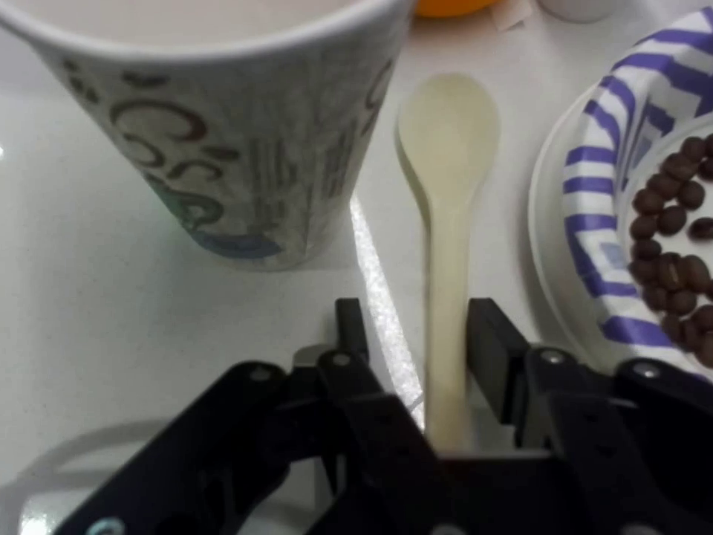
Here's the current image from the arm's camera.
Query: Camera-wise, the pale spoon seen at 451,142 or the purple-and-white bowl seen at 590,186, which is closer? Tell me briefly.
Result: The purple-and-white bowl.
Query: How far into the scene is the white patterned cup seen at 255,156, counting from the camera (cm)? Tell me briefly.
Result: About 10.4 cm.
Query: What's the z-distance of the point at 480,93 from the camera (cm)? Tell me briefly.
Result: I'd say 21.2 cm.
Query: the depth at the point at 151,155 (cm)? Tell me briefly.
Result: Roughly 10.4 cm.
Query: So how much further back is the point at 50,504 than the point at 385,85, then (cm)? Tell me briefly.
Result: It's 4.1 cm deeper.
Query: Can you tell how far the point at 67,62 is from the camera (cm)? Tell me briefly.
Result: It's 7.7 cm away.
